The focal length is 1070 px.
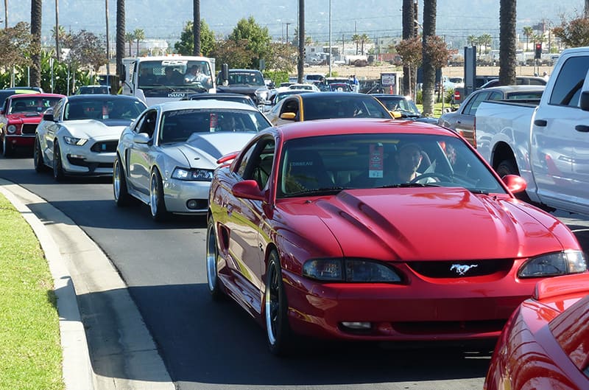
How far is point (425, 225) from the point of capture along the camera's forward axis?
665cm

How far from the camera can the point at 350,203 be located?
23.4ft

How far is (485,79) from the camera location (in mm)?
54625

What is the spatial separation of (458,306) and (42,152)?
17.5 m

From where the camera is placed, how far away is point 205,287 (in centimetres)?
985

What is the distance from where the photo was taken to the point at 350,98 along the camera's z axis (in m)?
19.5

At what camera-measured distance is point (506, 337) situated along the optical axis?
4.03m

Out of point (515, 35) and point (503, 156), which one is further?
point (515, 35)

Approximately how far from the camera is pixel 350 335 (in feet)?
20.8

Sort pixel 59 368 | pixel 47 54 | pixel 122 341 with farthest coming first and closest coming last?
pixel 47 54 > pixel 122 341 > pixel 59 368

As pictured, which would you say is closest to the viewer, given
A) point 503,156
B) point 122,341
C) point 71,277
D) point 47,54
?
point 122,341

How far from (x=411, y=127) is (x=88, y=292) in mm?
3448

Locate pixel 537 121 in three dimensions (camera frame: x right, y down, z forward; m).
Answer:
(2.73, -0.83, 12.07)

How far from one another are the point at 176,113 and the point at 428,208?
8.99m

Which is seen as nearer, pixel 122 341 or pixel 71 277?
pixel 122 341

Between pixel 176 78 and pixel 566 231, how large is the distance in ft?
81.1

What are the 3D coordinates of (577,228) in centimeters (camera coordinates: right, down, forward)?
(373, 44, 1415)

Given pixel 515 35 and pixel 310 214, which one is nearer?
pixel 310 214

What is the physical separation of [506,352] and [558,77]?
8.43m

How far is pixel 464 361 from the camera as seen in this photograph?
22.5ft

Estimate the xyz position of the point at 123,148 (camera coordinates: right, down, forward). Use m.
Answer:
(-2.64, -0.72, 16.58)

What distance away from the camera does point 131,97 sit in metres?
21.5

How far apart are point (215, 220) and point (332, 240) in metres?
2.79
